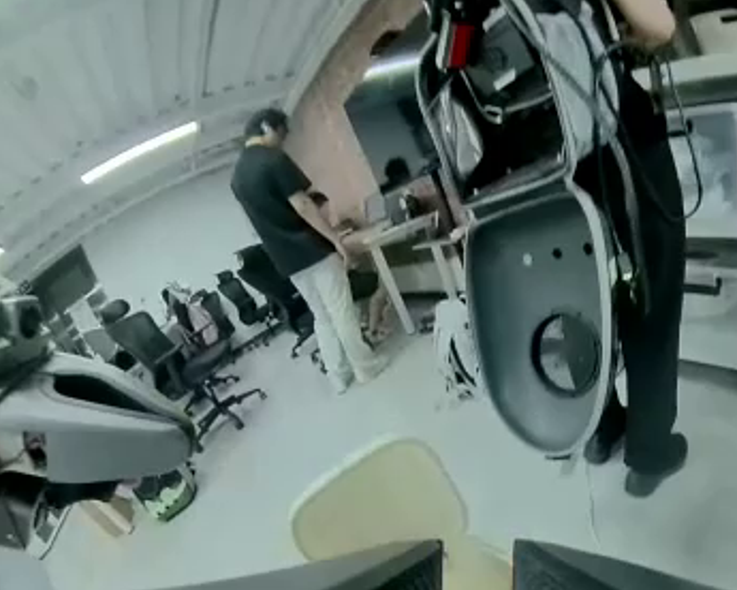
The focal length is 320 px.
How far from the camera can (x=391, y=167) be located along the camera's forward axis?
2.165 metres

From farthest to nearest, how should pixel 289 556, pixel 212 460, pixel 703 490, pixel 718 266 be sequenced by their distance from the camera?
pixel 212 460, pixel 289 556, pixel 718 266, pixel 703 490

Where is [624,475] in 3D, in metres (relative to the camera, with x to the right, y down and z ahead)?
(0.676, 0.471, 0.582)

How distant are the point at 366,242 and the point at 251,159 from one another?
0.917 meters

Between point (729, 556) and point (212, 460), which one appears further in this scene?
point (212, 460)

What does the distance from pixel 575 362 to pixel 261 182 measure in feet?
5.401

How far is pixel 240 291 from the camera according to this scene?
4.866 m

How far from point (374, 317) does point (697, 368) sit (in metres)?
2.144

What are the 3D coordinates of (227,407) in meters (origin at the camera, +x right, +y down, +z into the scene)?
(-1.156, 0.820, 2.521)

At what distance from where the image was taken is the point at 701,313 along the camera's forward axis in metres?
0.619

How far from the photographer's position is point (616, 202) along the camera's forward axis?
39.5cm

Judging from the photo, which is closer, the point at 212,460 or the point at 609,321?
the point at 609,321

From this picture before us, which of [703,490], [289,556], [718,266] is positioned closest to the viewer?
[703,490]

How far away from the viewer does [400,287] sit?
338.1 centimetres

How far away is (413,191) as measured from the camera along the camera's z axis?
2.345 metres

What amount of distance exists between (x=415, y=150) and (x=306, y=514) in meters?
1.926

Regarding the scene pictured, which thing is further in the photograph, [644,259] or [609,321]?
[644,259]

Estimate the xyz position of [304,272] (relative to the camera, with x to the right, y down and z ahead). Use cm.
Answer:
(-35.7, -12.8, 191.4)

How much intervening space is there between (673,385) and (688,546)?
15.53 inches

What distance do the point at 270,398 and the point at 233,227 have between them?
11.121 ft

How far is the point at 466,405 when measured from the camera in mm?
1265

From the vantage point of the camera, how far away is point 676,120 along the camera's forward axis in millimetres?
547

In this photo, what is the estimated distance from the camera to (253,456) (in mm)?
1797
